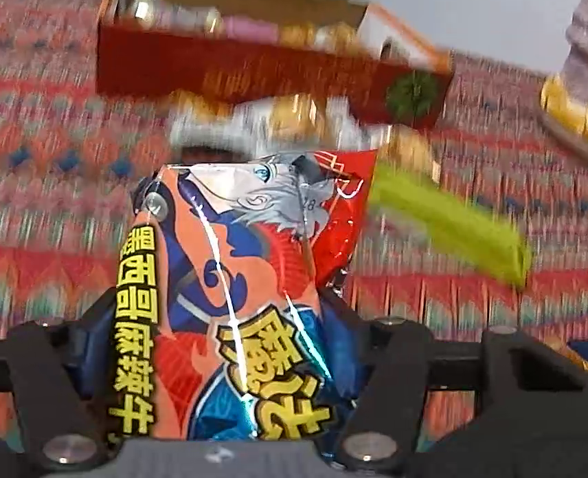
Which of the surface at (106, 31) and the surface at (317, 72) is at the greater distance from the camera?
(a) the surface at (106, 31)
(b) the surface at (317, 72)
Answer: (b)
How far would I have to move to get from the surface at (317, 72) to the surface at (410, 350) in a straight line?
(a) 368 mm
(b) 668 mm
(c) 1211 mm
(d) 2197 mm
Answer: (a)
Compare the depth of the surface at (469, 252) and the surface at (409, 121). Which is farther?
(a) the surface at (409, 121)
(b) the surface at (469, 252)
Answer: (a)
Tell me the distance from the camera to the surface at (240, 271).
(a) 140 mm
(b) 86 mm
Answer: (a)
Estimate depth: the surface at (410, 350).
(a) 924 mm
(b) 434 mm
(c) 95 mm
(d) 203 mm
Answer: (c)
Does the surface at (315, 126) fall at a range of less than 950 mm from the camera?
(a) Yes
(b) No
Answer: (a)
